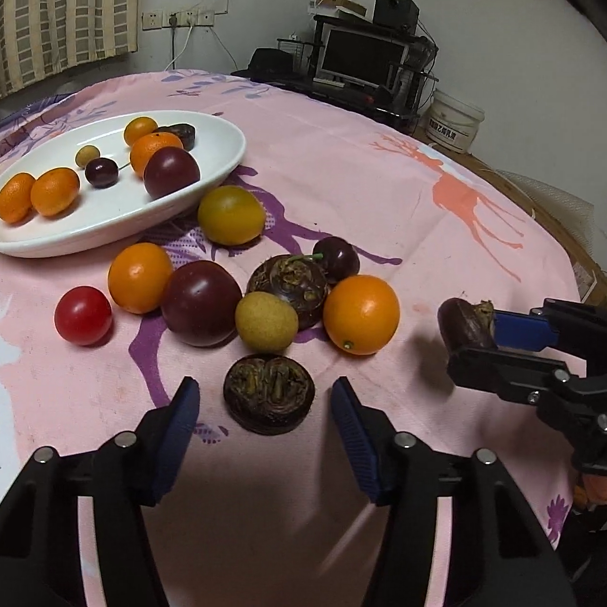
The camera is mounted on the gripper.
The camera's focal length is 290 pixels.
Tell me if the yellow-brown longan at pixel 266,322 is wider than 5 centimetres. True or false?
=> False
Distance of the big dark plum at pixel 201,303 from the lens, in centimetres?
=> 11.8 centimetres
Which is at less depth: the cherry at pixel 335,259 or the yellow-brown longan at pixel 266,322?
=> The yellow-brown longan
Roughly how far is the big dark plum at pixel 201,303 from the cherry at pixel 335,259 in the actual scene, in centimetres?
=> 7.7 centimetres
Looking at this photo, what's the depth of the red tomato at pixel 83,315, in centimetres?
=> 11.7 centimetres
